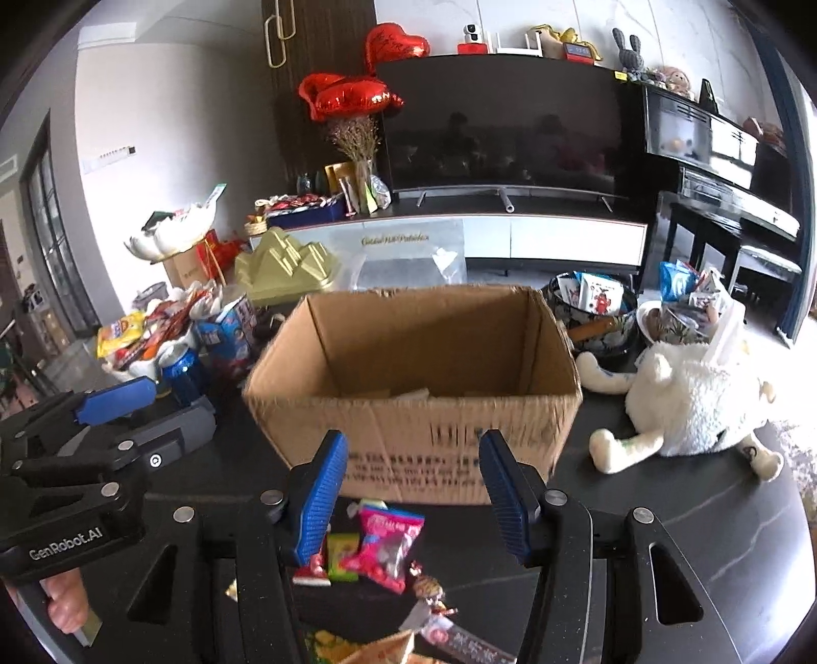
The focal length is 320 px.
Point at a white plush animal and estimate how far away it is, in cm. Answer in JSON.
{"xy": [676, 388], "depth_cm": 24.0}
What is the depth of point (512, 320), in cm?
30.7
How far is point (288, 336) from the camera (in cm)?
27.6
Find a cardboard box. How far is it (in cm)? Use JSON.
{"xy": [489, 351], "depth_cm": 33.4}
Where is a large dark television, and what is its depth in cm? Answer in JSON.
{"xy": [478, 120], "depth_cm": 116.5}
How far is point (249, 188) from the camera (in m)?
2.562
